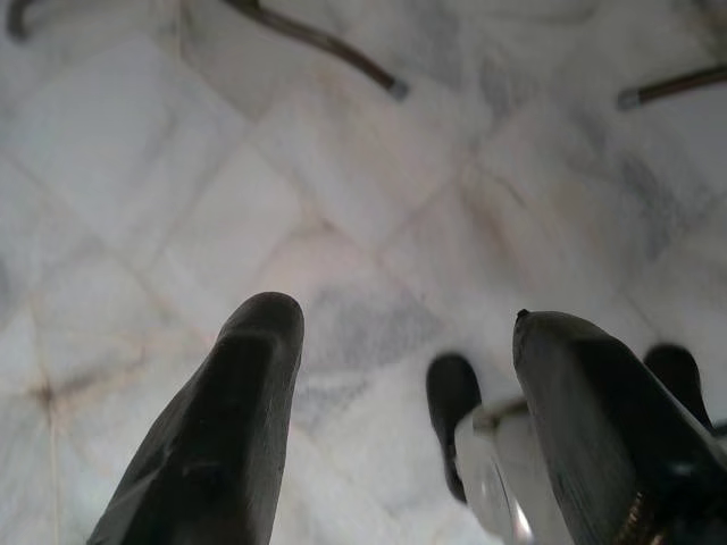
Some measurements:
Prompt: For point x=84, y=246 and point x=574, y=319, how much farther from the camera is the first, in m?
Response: Approx. 0.619m.

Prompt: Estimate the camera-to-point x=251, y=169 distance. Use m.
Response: Approx. 0.695m.

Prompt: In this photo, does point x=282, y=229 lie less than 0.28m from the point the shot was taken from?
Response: No.

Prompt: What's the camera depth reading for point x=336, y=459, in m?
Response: Approx. 0.641m.

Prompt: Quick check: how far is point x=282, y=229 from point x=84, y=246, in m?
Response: Approx. 0.318m.

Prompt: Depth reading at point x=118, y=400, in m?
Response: Approx. 0.677m.

